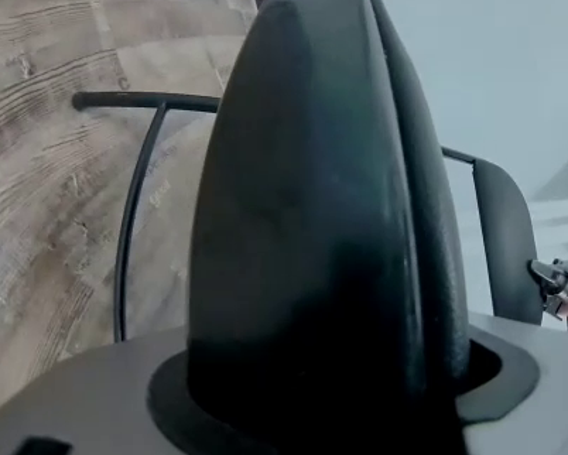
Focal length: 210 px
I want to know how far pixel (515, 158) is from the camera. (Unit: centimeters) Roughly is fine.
74
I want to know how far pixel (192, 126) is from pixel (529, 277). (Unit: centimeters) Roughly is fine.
86
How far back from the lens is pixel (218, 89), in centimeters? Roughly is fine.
57
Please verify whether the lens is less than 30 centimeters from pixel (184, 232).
No
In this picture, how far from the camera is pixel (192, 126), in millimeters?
502
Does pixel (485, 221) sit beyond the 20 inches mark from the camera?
No
